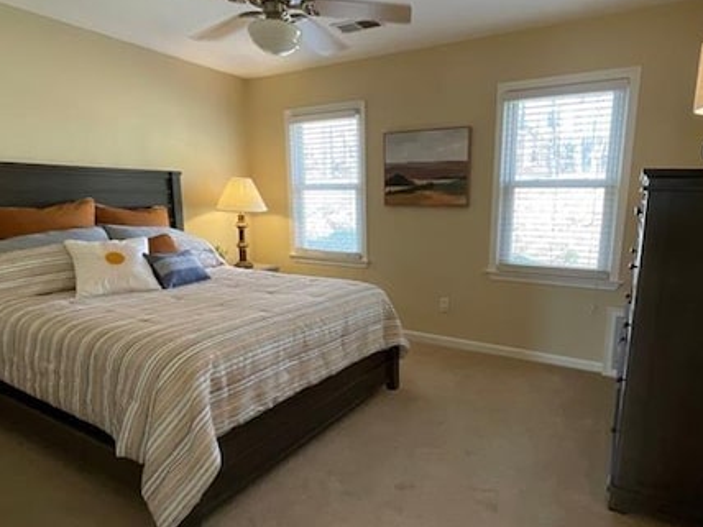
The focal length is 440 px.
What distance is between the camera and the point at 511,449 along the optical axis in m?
2.21

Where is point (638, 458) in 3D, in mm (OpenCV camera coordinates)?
(1158, 788, 1643)

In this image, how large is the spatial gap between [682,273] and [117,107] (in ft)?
12.7

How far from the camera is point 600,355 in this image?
121 inches

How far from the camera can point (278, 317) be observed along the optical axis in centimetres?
218

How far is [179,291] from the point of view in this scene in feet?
9.04

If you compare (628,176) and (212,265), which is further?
(212,265)

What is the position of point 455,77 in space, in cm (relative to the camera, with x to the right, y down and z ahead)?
(84, -145, 345)

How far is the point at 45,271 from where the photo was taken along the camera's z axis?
2.69 m

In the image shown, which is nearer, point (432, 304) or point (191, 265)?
point (191, 265)

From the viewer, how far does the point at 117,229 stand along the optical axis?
3.21 metres

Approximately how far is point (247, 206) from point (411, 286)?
165cm

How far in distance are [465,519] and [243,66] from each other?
4065 mm

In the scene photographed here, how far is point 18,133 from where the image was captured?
3.15 metres

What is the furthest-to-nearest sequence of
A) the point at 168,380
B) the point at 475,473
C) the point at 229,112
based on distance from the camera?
the point at 229,112 > the point at 475,473 > the point at 168,380

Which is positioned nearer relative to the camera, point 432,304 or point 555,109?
point 555,109

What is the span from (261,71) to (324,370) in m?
3.24

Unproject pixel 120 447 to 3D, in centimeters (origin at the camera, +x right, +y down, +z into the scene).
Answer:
(-87, 70, 175)

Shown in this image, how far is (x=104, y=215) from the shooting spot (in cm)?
341

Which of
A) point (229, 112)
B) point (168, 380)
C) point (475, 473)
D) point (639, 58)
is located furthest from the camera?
point (229, 112)

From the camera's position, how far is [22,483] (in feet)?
7.00

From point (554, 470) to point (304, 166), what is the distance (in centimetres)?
342

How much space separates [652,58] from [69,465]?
13.3 feet
